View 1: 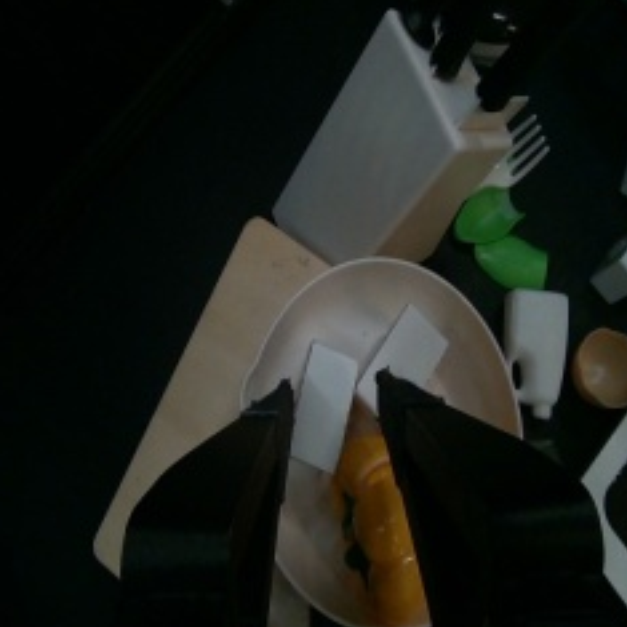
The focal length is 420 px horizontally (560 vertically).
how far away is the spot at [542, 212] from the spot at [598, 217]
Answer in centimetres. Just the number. 5.3
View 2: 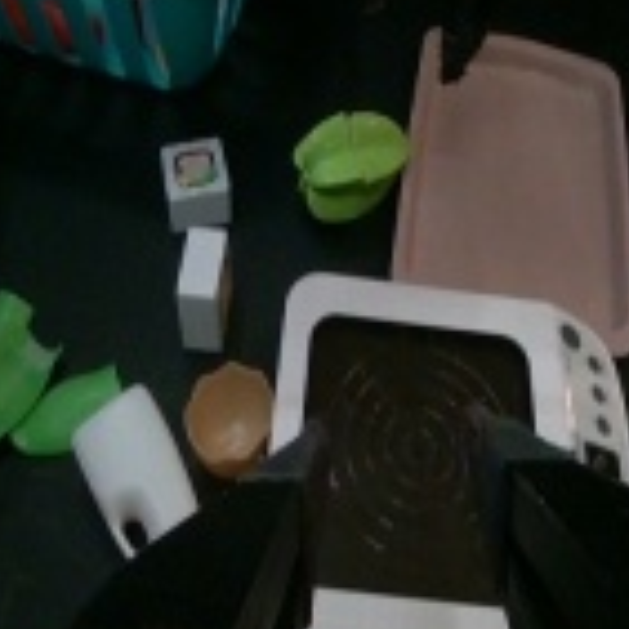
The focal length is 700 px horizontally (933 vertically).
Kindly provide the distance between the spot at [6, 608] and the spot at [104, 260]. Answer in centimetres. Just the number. 16.9
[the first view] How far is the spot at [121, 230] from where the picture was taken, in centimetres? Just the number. 37.8
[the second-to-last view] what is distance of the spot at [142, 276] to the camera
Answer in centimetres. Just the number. 37.1
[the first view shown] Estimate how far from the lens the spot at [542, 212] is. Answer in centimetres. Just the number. 39.0
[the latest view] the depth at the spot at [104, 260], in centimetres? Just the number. 44.7
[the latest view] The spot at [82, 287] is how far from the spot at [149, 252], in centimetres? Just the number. 4.4
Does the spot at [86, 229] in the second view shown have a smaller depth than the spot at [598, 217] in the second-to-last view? No
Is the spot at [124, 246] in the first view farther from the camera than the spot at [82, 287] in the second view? No
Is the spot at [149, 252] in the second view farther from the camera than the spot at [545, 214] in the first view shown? Yes
